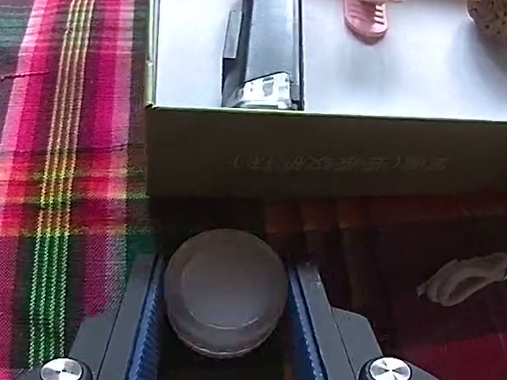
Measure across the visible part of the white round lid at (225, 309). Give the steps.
Actual span ≈ 2.9 cm
Opposite edges: (225, 229), (225, 357)
Span in pixels = 357 - 229 = 128 px
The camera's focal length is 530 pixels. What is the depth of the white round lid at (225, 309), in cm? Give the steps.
Depth = focal length * actual span / span in pixels = 530 * 2.9 / 128 = 12.0 cm
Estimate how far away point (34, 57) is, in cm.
17.0
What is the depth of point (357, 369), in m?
0.081
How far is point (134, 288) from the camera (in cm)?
10.4
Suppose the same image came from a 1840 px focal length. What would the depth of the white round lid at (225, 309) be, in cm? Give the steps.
Depth = focal length * actual span / span in pixels = 1840 * 2.9 / 128 = 41.7 cm
